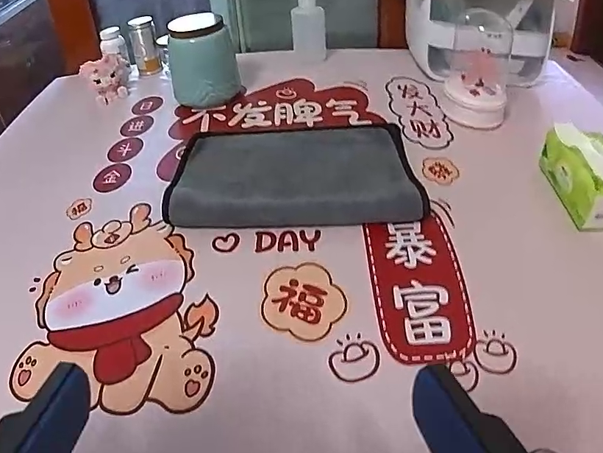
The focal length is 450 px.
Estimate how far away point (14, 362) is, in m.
0.41
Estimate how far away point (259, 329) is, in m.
0.41
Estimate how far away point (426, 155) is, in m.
0.56
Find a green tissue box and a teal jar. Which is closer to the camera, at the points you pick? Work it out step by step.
Green tissue box: at (602, 196), depth ~ 39.8 cm
Teal jar: at (206, 79), depth ~ 66.6 cm
Comparison: 39.8 < 66.6
Closer to the camera: green tissue box
